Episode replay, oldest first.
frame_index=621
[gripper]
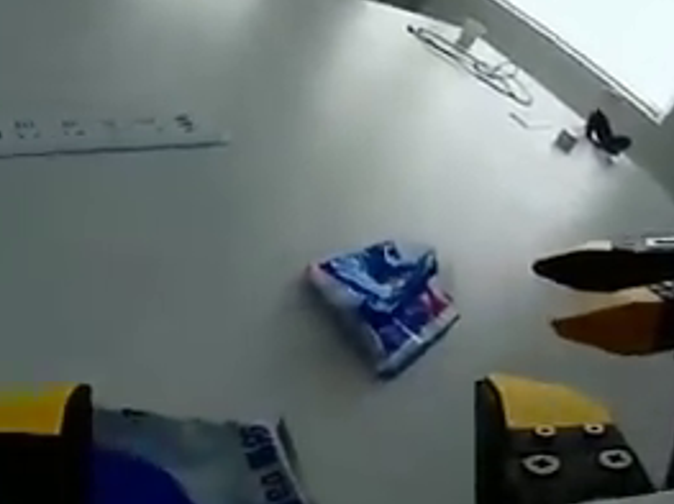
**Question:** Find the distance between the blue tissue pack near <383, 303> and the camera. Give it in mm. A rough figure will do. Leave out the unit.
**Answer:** 432

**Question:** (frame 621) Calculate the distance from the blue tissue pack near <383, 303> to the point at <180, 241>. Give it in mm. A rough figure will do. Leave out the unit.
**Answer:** 166

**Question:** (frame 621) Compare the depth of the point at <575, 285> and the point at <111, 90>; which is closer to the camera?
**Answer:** point at <575, 285>

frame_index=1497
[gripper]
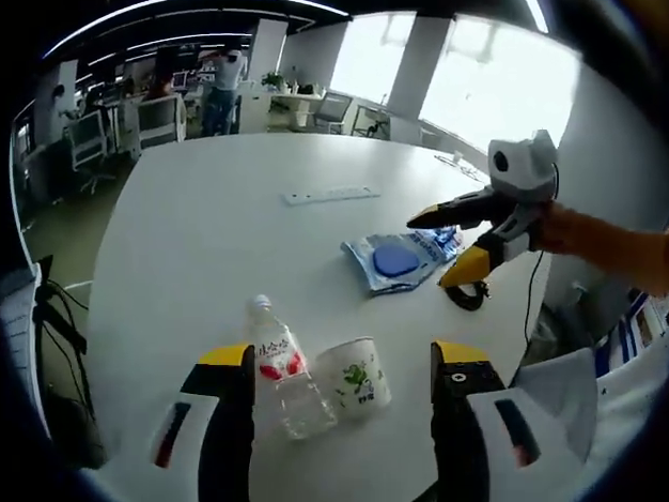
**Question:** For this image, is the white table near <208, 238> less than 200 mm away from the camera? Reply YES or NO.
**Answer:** NO

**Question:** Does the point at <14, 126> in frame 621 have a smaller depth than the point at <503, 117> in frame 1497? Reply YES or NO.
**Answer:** YES

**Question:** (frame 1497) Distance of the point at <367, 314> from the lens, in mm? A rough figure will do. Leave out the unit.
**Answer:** 337

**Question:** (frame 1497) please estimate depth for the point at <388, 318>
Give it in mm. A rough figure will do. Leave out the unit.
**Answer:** 338

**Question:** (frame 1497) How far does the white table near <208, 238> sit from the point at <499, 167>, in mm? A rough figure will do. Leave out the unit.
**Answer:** 458

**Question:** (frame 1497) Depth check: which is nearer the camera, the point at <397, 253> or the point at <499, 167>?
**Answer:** point at <499, 167>

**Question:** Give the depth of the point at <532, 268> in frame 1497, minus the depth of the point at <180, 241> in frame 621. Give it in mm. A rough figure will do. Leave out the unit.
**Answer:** 188

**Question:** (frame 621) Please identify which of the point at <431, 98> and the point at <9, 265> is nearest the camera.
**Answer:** point at <9, 265>

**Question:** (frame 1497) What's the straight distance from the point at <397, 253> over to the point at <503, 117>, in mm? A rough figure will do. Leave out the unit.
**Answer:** 2548

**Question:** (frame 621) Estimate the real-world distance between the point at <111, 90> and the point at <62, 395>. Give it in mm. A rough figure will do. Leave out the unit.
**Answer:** 479

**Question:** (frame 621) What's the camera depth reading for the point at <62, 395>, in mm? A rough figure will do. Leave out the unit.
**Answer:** 92

